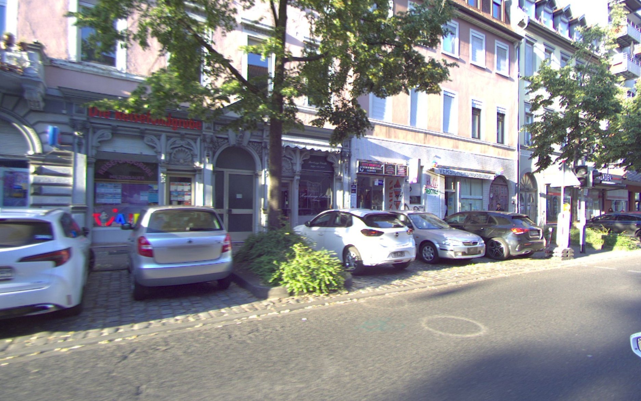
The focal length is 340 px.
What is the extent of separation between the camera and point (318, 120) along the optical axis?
8.69 metres

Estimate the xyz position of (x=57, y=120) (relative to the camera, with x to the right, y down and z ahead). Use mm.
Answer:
(-7466, -2184, 9582)

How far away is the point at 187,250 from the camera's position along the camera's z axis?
554cm

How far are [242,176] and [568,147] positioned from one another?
14955mm

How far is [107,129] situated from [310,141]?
693cm

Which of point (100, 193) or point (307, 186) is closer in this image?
point (100, 193)

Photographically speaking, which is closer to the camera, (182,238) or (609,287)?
(182,238)

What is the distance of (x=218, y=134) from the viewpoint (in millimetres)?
11902

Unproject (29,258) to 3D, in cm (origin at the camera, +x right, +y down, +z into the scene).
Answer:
(-334, 64, 386)

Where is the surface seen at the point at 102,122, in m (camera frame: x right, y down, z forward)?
(-6.54, -2.26, 10.13)

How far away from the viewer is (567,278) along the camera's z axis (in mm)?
7222

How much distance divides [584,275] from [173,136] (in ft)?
39.2

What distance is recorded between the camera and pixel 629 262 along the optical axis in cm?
943

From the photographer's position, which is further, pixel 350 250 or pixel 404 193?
pixel 404 193

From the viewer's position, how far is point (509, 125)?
21369 millimetres

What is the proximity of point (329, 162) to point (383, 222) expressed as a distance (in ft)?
24.0

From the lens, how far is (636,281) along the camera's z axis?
696 cm

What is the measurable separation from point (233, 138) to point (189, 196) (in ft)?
8.22

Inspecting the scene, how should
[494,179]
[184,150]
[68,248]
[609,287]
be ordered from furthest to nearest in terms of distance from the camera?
[494,179] → [184,150] → [609,287] → [68,248]

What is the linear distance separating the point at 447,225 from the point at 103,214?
10.6m

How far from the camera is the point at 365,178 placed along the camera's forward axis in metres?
18.9

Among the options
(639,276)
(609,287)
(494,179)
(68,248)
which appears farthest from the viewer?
(494,179)

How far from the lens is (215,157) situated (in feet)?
39.8
